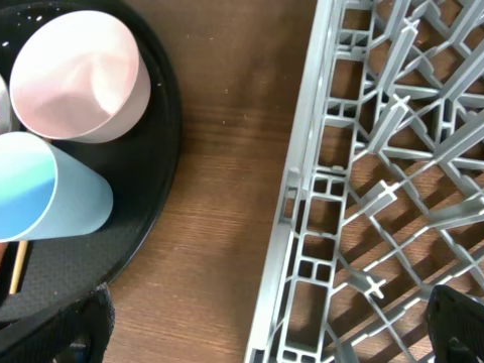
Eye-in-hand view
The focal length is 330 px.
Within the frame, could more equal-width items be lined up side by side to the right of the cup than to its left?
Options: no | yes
yes
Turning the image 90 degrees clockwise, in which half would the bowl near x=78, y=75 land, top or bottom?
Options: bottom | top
top
